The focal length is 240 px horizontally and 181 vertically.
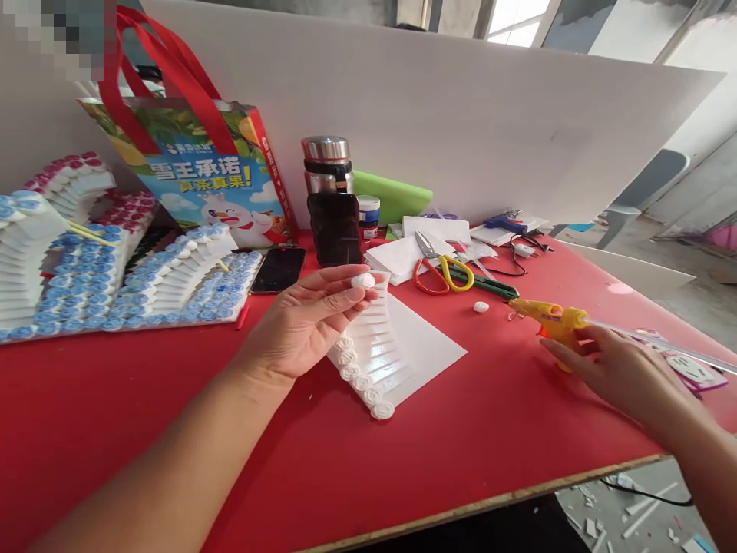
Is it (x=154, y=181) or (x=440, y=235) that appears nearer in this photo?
(x=154, y=181)

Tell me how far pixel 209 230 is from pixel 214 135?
0.166 m

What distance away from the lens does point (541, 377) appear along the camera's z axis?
271 millimetres

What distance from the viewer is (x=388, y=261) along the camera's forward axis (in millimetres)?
431

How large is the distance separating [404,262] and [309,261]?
7.14 inches

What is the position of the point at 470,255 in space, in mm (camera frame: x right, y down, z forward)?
(212, -59, 473)

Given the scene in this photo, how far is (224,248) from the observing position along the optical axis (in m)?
0.389

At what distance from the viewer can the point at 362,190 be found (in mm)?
503

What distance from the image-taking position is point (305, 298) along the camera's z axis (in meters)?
0.230

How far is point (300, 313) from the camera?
19.3 cm

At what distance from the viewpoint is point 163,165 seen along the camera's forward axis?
0.348 metres

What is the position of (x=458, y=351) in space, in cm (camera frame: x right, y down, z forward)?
(11.6, 12.6, 29.3)

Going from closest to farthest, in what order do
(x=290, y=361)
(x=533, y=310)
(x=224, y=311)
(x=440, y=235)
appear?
(x=290, y=361)
(x=533, y=310)
(x=224, y=311)
(x=440, y=235)

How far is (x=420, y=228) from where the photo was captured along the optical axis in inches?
20.10

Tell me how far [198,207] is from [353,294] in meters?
0.363

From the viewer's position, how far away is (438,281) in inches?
16.01

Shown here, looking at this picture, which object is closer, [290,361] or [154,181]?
[290,361]

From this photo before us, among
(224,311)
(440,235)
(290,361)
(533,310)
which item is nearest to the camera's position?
(290,361)

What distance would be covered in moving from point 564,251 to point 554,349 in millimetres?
399

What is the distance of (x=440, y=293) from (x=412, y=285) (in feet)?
0.167

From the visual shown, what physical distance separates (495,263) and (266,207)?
1.473 feet

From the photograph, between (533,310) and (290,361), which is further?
(533,310)

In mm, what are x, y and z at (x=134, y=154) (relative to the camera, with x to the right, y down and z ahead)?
(-295, -206, 338)
